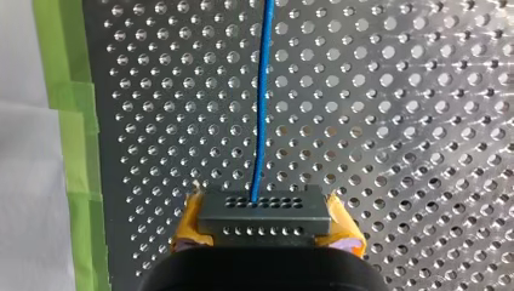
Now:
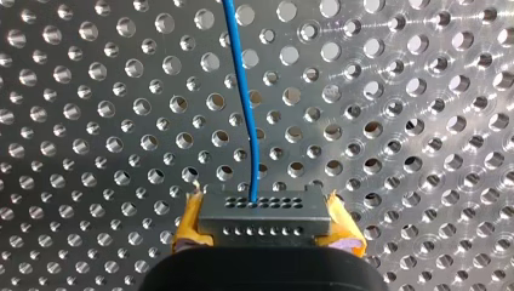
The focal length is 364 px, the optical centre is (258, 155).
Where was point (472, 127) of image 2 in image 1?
[469, 211]
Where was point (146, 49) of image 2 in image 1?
[268, 143]
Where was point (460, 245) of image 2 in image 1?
[459, 286]
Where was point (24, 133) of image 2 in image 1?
[184, 183]
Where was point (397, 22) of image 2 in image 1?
[424, 144]
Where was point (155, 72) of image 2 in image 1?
[271, 156]
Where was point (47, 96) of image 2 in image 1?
[203, 163]
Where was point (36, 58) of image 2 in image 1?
[201, 141]
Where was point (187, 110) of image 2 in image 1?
[287, 180]
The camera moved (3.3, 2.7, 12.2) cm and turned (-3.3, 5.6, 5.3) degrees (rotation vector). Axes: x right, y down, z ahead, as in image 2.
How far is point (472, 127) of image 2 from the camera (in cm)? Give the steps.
Match in image 1: (469, 211)
Lens distortion: small
Without the rotation = (469, 211) rotated by (3.3, -5.6, -5.3) degrees = (426, 170)
Disparity in x = 426 − 472 = -46 px
Pixels from centre = 426 − 258 = 168 px
Depth = (focal length × move right − pixels from centre × move ahead) / disparity = (364 × 3.3 − 168 × 12.2) / (-46) = (1201.2 − 2049.6) / (-46) = -848.4 / (-46) = 18.4 cm
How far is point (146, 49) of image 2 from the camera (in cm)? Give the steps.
Match in image 1: (268, 143)
Lens distortion: small
Without the rotation = (268, 143) rotated by (3.3, -5.6, -5.3) degrees = (230, 123)
Disparity in x = 230 − 146 = 84 px
Pixels from centre = 230 − 258 = -28 px
Depth = (focal length × move right − pixels from centre × move ahead) / disparity = (364 × 3.3 − (-28) × 12.2) / 84 = (1201.2 − (-341.6)) / 84 = 1542.8 / 84 = 18.4 cm
